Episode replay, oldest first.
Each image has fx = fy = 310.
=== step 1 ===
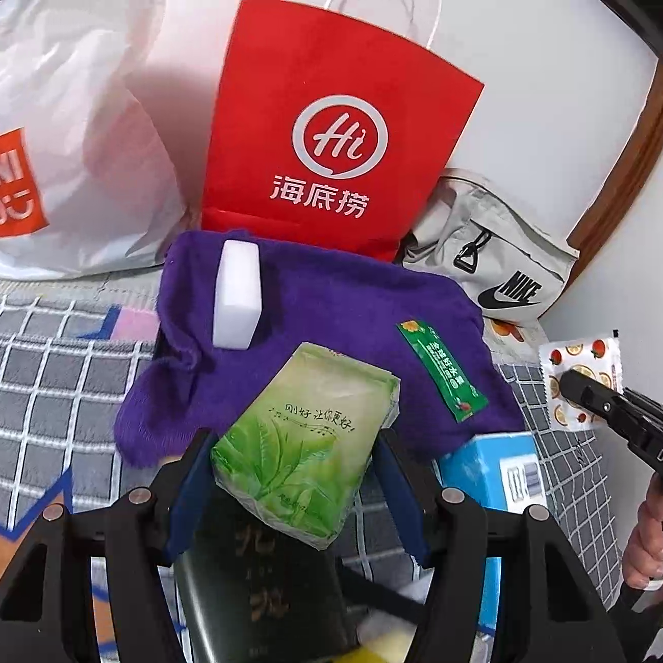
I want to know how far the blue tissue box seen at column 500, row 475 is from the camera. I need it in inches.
7.5 inches
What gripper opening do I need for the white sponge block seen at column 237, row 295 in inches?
1.4 inches
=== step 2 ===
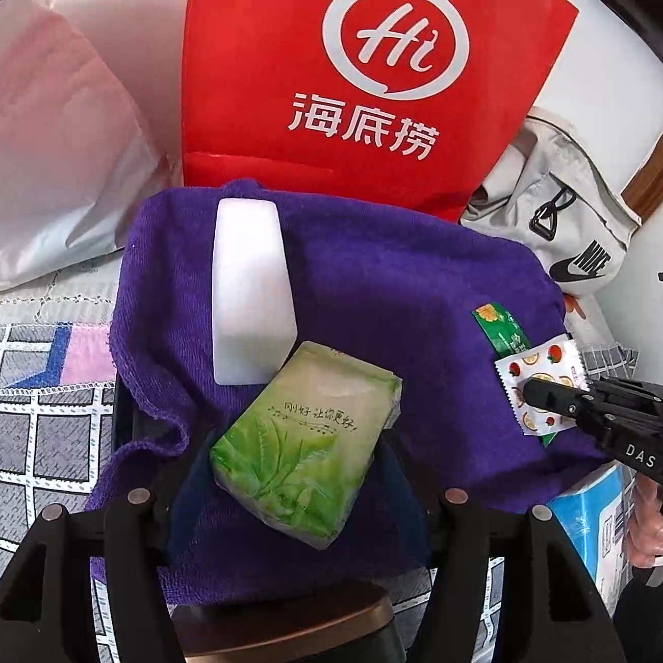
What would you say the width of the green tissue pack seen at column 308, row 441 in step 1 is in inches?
1.9 inches
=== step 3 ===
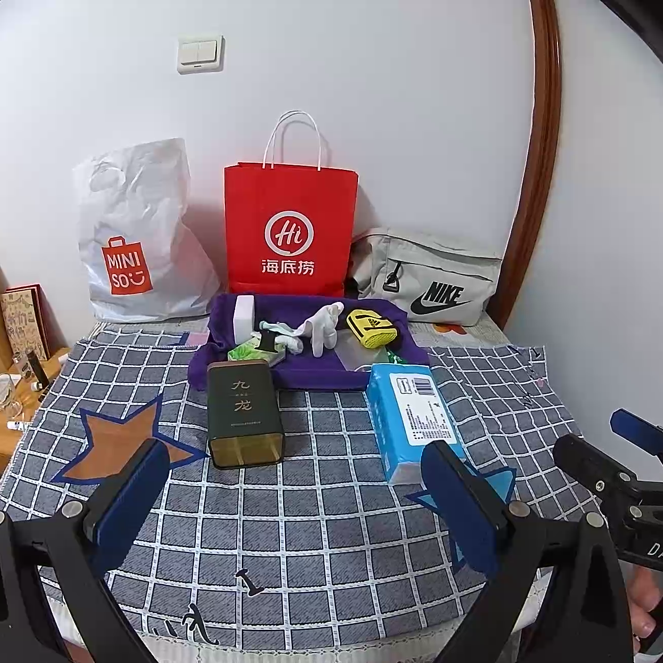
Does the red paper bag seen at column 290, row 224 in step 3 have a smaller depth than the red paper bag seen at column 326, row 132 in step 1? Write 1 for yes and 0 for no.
0
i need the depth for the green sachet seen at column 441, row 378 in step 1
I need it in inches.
11.8 inches
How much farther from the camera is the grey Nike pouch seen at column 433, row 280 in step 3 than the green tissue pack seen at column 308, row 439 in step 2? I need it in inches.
18.3 inches
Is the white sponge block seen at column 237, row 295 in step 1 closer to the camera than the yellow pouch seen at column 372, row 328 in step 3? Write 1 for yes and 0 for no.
1
